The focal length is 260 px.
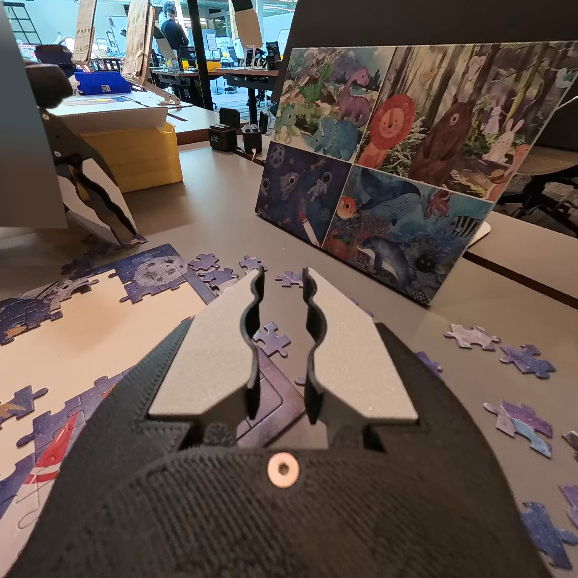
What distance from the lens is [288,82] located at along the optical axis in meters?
0.355

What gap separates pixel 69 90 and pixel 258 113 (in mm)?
3485

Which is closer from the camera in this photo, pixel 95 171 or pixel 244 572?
pixel 244 572

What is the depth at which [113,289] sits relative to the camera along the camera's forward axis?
0.978 feet

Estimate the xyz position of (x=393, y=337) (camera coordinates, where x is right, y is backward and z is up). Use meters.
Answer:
(0.035, -0.087, -0.017)

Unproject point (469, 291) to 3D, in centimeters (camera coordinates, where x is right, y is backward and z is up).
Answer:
(21.0, -30.0, -0.3)

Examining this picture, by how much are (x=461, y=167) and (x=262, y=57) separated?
9.913 ft

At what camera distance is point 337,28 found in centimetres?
32.0

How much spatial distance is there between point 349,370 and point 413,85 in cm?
30.9

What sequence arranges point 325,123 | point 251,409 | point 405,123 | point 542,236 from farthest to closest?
point 542,236
point 325,123
point 405,123
point 251,409

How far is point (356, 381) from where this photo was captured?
2.83 inches

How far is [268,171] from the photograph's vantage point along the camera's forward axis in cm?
40.4

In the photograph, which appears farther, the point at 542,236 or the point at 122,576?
the point at 542,236

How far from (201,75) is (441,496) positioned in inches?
74.93

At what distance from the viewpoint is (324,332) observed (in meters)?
0.089

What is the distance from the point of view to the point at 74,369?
0.222 m

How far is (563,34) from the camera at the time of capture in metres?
0.193

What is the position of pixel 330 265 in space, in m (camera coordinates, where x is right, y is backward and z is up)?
(0.054, -0.335, 0.031)

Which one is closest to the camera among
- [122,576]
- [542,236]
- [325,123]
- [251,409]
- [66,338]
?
[122,576]

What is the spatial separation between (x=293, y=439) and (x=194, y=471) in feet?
0.505

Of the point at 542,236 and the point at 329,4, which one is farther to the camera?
the point at 542,236

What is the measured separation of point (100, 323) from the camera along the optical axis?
26.0 cm

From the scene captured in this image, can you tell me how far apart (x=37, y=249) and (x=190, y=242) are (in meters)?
0.212
